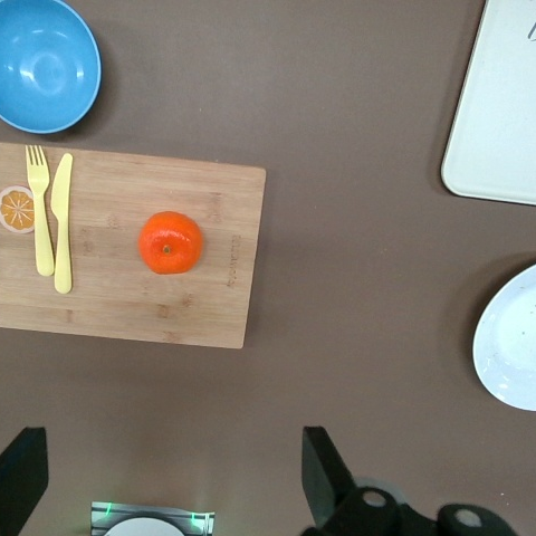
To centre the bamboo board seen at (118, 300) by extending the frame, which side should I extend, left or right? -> left
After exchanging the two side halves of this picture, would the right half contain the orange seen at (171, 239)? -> yes
